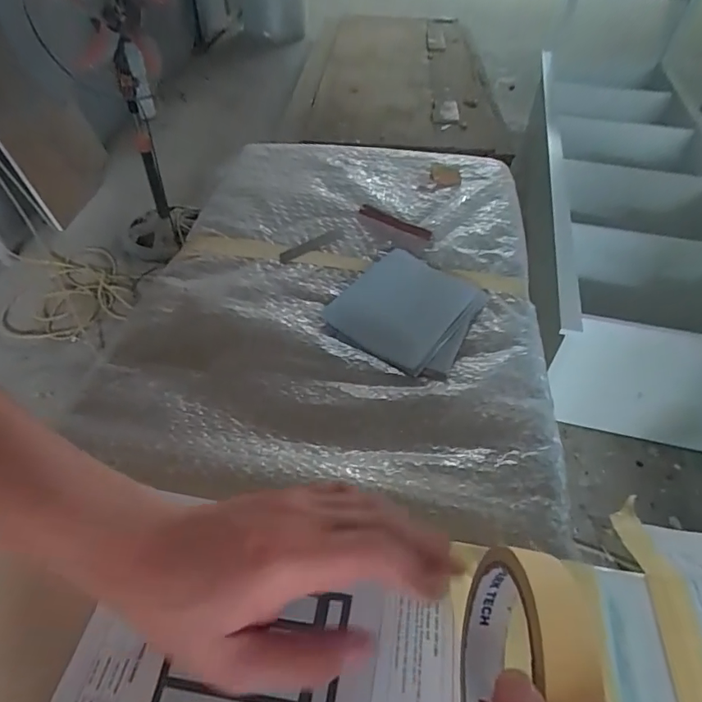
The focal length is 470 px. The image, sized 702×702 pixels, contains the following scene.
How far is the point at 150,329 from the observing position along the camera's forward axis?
469 millimetres

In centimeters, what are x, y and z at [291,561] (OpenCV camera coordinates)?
(-2.6, 9.1, 20.4)

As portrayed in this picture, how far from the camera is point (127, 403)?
15.94 inches

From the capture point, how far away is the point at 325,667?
0.678 feet

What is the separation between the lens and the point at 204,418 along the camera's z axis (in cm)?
39.8

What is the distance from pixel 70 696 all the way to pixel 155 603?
83mm

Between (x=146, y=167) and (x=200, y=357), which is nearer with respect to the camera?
(x=200, y=357)

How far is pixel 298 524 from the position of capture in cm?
22.1

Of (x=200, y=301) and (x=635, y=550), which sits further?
(x=200, y=301)

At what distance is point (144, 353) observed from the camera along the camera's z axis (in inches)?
17.65

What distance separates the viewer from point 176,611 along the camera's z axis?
0.682 feet

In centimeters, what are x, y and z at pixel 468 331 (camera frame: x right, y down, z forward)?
(11.8, -1.9, 47.3)

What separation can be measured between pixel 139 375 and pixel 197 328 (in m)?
0.07

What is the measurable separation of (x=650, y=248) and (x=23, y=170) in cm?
231.8

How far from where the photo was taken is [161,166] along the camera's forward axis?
1850mm

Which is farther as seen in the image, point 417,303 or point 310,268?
point 310,268

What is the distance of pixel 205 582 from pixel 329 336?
28.3cm

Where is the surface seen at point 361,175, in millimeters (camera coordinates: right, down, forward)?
(15, -258, 693)

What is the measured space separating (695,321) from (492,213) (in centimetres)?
128.1

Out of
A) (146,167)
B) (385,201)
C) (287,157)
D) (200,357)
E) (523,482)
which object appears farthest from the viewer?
(146,167)

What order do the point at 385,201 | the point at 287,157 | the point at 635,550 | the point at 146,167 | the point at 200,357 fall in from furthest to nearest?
the point at 146,167 → the point at 287,157 → the point at 385,201 → the point at 200,357 → the point at 635,550

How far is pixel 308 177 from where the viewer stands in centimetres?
69.0

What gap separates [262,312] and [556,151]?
1732 mm
